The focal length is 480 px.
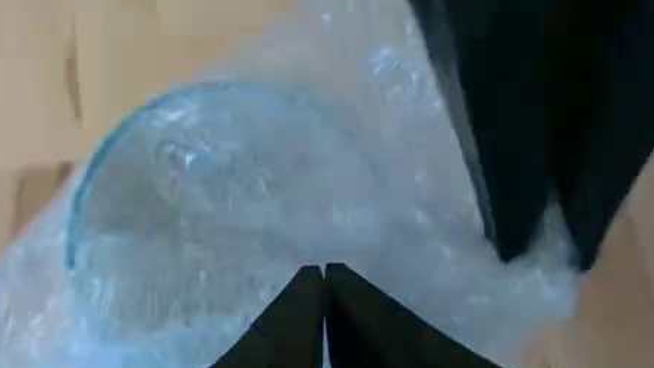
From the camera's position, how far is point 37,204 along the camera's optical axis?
219mm

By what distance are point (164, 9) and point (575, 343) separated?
0.271m

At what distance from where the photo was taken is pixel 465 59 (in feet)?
0.231

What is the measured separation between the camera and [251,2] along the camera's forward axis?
26.8cm

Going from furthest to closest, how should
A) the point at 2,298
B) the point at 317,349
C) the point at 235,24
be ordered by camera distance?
the point at 235,24, the point at 2,298, the point at 317,349

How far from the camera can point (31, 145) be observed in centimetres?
22.7

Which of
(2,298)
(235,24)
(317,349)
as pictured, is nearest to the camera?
(317,349)

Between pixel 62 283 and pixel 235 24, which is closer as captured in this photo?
pixel 62 283

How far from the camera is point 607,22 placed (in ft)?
0.241

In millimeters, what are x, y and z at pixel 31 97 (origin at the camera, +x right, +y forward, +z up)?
(-153, 235, 45)

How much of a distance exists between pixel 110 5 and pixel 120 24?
14 millimetres

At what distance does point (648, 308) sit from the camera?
244 millimetres

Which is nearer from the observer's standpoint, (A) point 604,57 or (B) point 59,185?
(A) point 604,57

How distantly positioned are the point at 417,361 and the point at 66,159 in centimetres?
22.0

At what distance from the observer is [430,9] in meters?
0.069

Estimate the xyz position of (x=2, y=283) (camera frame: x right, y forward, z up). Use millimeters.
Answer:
(-150, 205, -46)

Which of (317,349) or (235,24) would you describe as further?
(235,24)

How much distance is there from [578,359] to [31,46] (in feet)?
1.043

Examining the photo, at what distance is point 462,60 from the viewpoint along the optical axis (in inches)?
2.77

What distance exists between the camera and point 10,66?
9.37 inches

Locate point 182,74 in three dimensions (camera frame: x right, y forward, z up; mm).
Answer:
(-77, 249, 58)

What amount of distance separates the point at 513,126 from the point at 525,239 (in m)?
0.024
